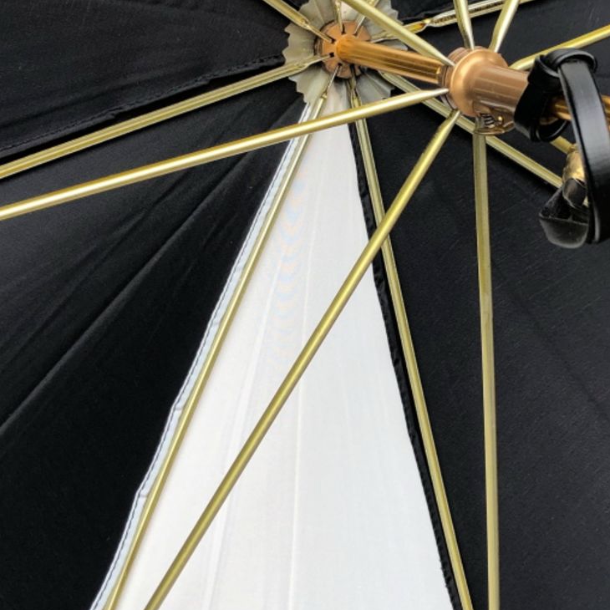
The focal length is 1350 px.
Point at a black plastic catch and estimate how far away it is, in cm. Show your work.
Location: (590, 159)
Opposite edges: (555, 52), (593, 244)
Span in pixels = √((593 − 555)² + (244 − 52)²) = 196 px
True span ≈ 5.1 cm
Distance = focal length × true span / span in pixels = 1350 × 5.1 / 196 = 35.1 cm
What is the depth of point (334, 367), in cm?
51.9
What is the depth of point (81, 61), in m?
0.471
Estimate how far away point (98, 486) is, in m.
0.468
